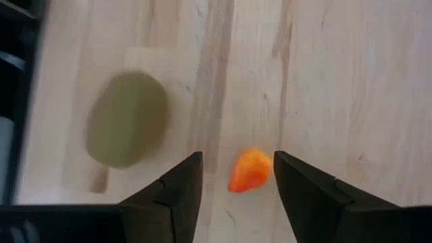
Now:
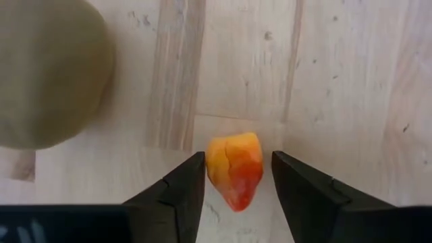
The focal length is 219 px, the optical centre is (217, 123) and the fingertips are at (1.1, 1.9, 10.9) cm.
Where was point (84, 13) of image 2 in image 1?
[150, 84]
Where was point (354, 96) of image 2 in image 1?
[324, 135]
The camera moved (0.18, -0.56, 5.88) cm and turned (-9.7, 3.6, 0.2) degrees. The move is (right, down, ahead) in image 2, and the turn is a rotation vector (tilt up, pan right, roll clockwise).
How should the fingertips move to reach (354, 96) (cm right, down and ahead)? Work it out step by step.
Match in image 1: (324, 135)
Lens distortion: small
With the camera's turn undone = (324, 135) rotated by (9.7, -3.6, -0.2) degrees = (308, 98)
Disparity in x = 308 - 354 = -46 px
Pixels from centre = 308 - 217 = 91 px
Depth = (focal length × move right - pixels from centre × move ahead) / disparity = (219 × 0.18 - 91 × 5.88) / (-46) = (39.42 - 535.08) / (-46) = -495.66 / (-46) = 10.8 cm
Right of the camera = (x - centre x) × depth / focal length = (354 - 217) × 10.8 / 219 = 6.8 cm
Down from the camera = (y - centre y) × depth / focal length = (96 - 123) × 10.8 / 219 = -1.3 cm
Offset = (right, down, depth) - fingertips = (6.8, -1.3, 10.8) - (1.1, 1.9, 10.9) = (5.7, -3.2, -0.1) cm
If I closed now, would that point be between the fingertips? no
